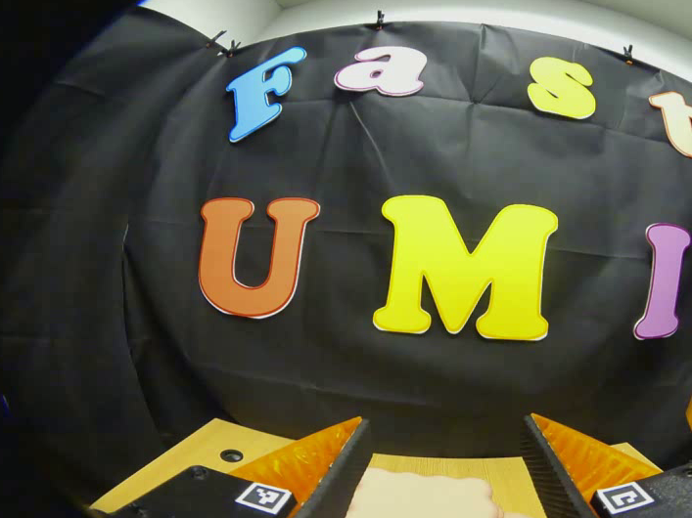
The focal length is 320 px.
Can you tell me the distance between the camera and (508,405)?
1.597ft

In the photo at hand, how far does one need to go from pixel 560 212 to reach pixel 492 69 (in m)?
0.44

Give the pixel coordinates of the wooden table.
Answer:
(153,465)

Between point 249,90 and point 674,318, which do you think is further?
point 249,90

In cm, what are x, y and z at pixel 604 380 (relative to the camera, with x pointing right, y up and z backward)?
(51.8, -29.1, -42.9)

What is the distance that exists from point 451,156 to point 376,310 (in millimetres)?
373

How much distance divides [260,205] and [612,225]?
29.61 inches

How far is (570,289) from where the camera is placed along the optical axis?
0.47 m

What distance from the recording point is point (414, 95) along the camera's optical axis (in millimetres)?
601

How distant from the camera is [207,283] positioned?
68.4 centimetres

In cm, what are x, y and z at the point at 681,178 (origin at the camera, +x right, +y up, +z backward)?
(78.7, 27.9, -40.3)

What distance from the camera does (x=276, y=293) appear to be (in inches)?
24.94

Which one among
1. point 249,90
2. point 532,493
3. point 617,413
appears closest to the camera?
point 532,493

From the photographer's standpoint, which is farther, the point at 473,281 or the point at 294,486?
the point at 473,281

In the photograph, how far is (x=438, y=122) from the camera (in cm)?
58.0

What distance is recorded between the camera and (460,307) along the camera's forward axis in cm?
53.1

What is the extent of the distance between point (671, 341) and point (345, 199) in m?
0.83

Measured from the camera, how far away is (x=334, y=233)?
611 mm
